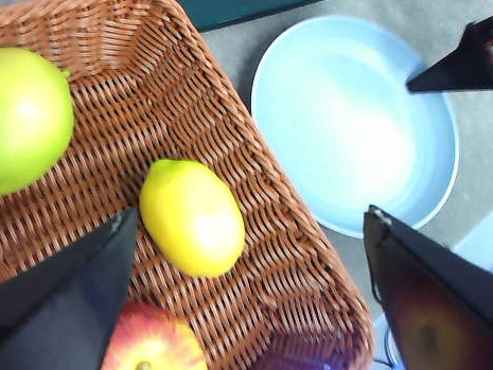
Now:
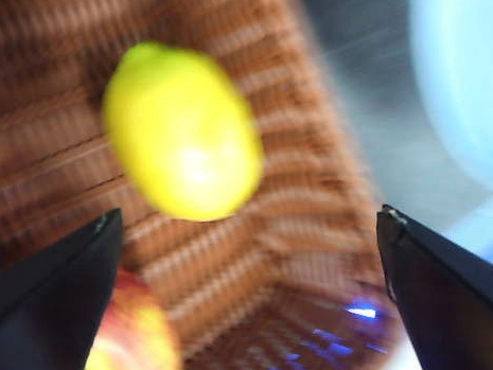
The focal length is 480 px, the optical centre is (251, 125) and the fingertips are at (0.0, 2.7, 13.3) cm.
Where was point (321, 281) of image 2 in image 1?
[306, 321]
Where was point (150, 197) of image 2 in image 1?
[175, 257]
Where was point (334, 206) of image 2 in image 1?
[309, 255]
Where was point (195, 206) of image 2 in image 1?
[209, 258]
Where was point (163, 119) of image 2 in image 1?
[180, 199]
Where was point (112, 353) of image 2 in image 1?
[164, 348]
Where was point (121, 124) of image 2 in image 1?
[153, 207]
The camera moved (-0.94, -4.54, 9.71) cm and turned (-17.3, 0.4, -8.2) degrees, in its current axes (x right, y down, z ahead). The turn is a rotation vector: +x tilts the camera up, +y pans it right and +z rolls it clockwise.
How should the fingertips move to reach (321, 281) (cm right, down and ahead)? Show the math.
Same point in image 1: (306, 321)
Lens distortion: small
With the camera's turn undone = (306, 321) rotated by (17.3, -0.4, 8.2) degrees = (282, 172)
Disparity in y = 172 - 281 = -109 px
Pixels from centre = 172 - 125 = 47 px
Depth = (focal length × move down - pixels from centre × move ahead) / disparity = (480 × (-4.54) - 47 × 9.71) / (-109) = (-2179.2 - 456.37) / (-109) = -2635.57 / (-109) = 24.2 cm
Right of the camera = (x - centre x) × depth / focal length = (321 - 251) × 24.2 / 480 = 3.5 cm
Down from the camera = (y - centre y) × depth / focal length = (281 - 125) × 24.2 / 480 = 7.9 cm
From the fingertips = (right, down, depth) - fingertips = (3.5, 7.9, 24.2) - (0.0, 2.7, 13.3) = (3.5, 5.2, 10.9) cm
Would the fingertips close on that exact spot? no
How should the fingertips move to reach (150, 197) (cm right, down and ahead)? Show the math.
Same point in image 1: (175, 257)
Lens distortion: small
With the camera's turn undone = (175, 257) rotated by (17.3, -0.4, 8.2) degrees = (167, 97)
Disparity in y = 97 - 197 = -100 px
Pixels from centre = 97 - 125 = -28 px
Depth = (focal length × move down - pixels from centre × move ahead) / disparity = (480 × (-4.54) - (-28) × 9.71) / (-100) = (-2179.2 - (-271.88)) / (-100) = -1907.32 / (-100) = 19.1 cm
Right of the camera = (x - centre x) × depth / focal length = (150 - 251) × 19.1 / 480 = -4.0 cm
Down from the camera = (y - centre y) × depth / focal length = (197 - 125) × 19.1 / 480 = 2.9 cm
From the fingertips = (right, down, depth) - fingertips = (-4.0, 2.9, 19.1) - (0.0, 2.7, 13.3) = (-4.0, 0.2, 5.8) cm
Would the fingertips close on that exact spot? no
